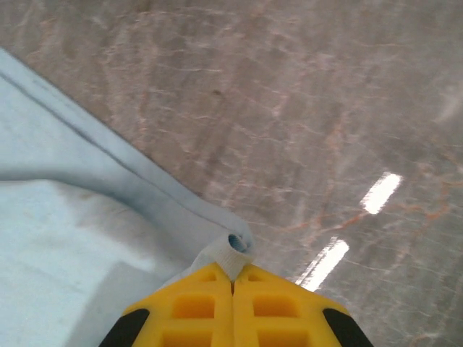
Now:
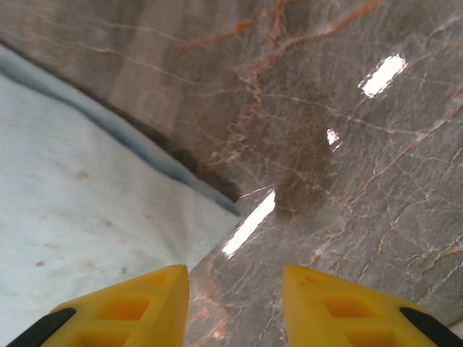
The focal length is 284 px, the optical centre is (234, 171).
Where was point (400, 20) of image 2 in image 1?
[368, 224]
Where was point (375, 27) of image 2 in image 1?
[359, 226]
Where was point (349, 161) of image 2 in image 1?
[355, 283]
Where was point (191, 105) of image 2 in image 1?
[278, 254]
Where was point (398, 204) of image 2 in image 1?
[384, 306]
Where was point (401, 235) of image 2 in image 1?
[390, 325]
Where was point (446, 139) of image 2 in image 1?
[400, 273]
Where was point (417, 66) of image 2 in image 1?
[379, 241]
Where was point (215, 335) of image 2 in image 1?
out of view
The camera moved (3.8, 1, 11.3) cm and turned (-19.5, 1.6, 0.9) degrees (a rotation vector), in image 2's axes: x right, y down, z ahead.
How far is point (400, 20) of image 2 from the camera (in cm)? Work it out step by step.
Same point in image 1: (368, 224)
Lens distortion: small
Corrected for the turn = (368, 224) rotated by (19.5, -1.6, -0.9) degrees = (358, 124)
Disparity in y = 124 - 20 = 104 px
Pixels from centre = 124 - 171 = -47 px
Depth = (focal length * move down - pixels from centre * move ahead) / disparity = (284 * 1 - (-47) * 11.3) / 104 = (284 - (-531.1)) / 104 = 815.1 / 104 = 7.8 cm
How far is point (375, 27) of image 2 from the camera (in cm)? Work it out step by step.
Same point in image 1: (359, 226)
Lens distortion: small
Corrected for the turn = (359, 226) rotated by (19.5, -1.6, -0.9) degrees = (349, 126)
Disparity in y = 126 - 27 = 99 px
Pixels from centre = 126 - 171 = -45 px
Depth = (focal length * move down - pixels from centre * move ahead) / disparity = (284 * 1 - (-45) * 11.3) / 99 = (284 - (-508.5)) / 99 = 792.5 / 99 = 8.0 cm
